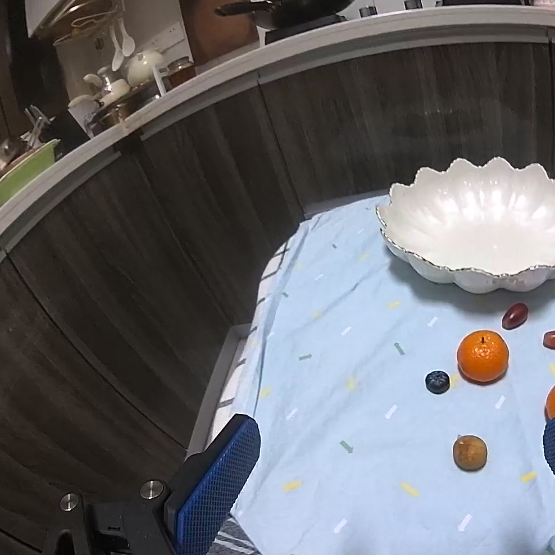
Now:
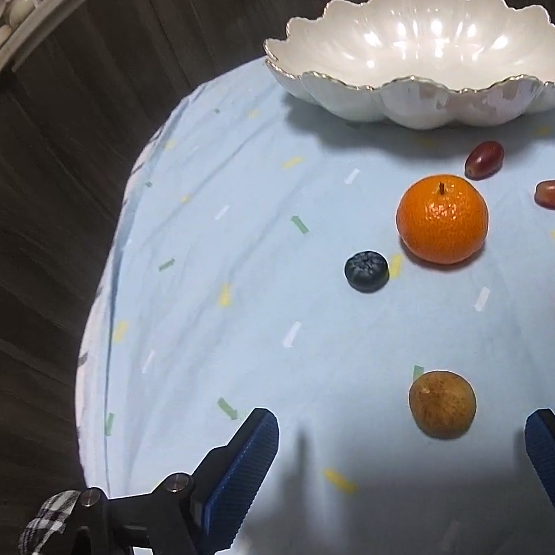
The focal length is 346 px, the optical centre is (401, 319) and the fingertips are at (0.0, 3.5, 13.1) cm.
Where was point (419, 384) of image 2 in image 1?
[459, 440]
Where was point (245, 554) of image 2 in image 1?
[340, 529]
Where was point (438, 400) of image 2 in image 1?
[467, 447]
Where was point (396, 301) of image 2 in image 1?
[453, 400]
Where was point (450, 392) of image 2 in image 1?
[473, 443]
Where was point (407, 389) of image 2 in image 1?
[452, 444]
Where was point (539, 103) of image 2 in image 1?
out of view
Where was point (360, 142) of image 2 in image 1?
[438, 296]
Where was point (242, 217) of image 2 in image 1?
[361, 337]
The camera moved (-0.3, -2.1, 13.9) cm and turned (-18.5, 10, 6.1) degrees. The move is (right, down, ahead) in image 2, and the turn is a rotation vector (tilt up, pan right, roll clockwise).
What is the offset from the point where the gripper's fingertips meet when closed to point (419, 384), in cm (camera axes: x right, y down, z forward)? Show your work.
Match in image 1: (459, 440)
Lens distortion: too large to triangulate
Depth ≈ 13.7 cm
Right of the camera = (x - centre x) * depth / focal length = (419 - 401) * 13.7 / 346 = 0.7 cm
Down from the camera = (y - centre y) * depth / focal length = (384 - 319) * 13.7 / 346 = 2.6 cm
From the fingertips = (right, down, depth) - fingertips = (0.7, 2.6, 13.7) - (0.0, 3.5, 13.1) = (0.7, -0.9, 0.6) cm
Between the fingers? maybe
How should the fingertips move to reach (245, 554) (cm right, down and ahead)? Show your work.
Match in image 1: (340, 529)
Lens distortion: too large to triangulate
Depth ≈ 12.2 cm
Right of the camera ≈ -7.3 cm
Down from the camera ≈ 11.0 cm
From the fingertips = (right, down, depth) - fingertips = (-7.3, 11.0, 12.2) - (0.0, 3.5, 13.1) = (-7.3, 7.5, -0.9) cm
Between the fingers? no
